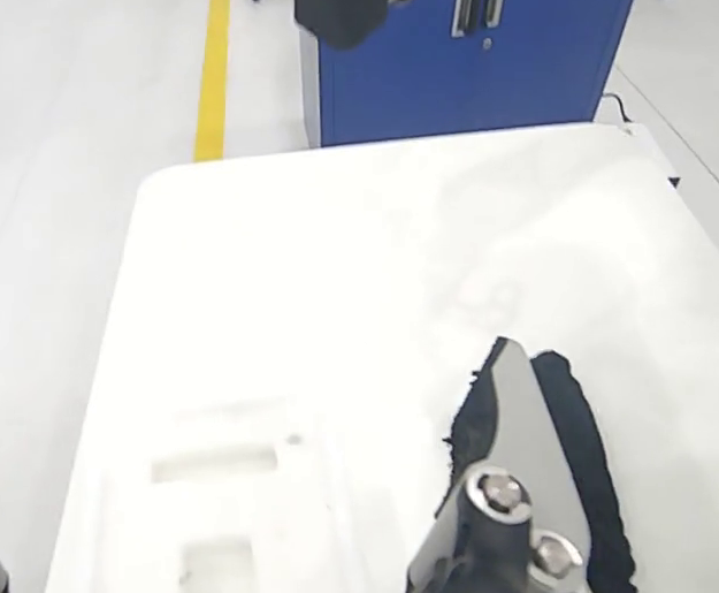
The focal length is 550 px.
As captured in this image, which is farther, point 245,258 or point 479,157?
point 479,157

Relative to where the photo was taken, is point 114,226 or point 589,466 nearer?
point 589,466

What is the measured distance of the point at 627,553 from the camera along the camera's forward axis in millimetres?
402

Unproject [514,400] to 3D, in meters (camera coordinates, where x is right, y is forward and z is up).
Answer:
(0.028, 0.110, -0.019)

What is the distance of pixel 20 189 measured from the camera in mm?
1655

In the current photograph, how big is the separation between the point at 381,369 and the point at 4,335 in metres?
1.185

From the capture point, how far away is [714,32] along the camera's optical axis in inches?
88.59

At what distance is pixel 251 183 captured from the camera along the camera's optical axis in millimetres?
689

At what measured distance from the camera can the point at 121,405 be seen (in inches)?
16.94

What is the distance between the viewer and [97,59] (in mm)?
2243

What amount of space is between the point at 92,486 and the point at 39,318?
110.9 centimetres

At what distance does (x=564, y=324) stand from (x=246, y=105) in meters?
1.673

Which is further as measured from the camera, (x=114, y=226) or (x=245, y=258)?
(x=114, y=226)

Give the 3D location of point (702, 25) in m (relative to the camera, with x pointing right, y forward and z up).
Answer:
(1.211, 2.288, 0.967)

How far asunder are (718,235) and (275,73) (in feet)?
4.770

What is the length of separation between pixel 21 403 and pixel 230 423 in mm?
979

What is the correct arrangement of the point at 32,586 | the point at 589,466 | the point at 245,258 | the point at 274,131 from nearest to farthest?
the point at 589,466 → the point at 245,258 → the point at 32,586 → the point at 274,131

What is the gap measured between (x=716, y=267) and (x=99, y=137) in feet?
6.052

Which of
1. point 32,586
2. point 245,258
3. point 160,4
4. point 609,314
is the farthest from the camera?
point 160,4

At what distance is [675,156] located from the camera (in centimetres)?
177.1

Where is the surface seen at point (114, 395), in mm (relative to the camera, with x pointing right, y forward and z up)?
(-222, 474, -92)

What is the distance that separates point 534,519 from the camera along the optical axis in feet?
0.296

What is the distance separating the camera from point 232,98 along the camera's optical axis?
1.986 meters
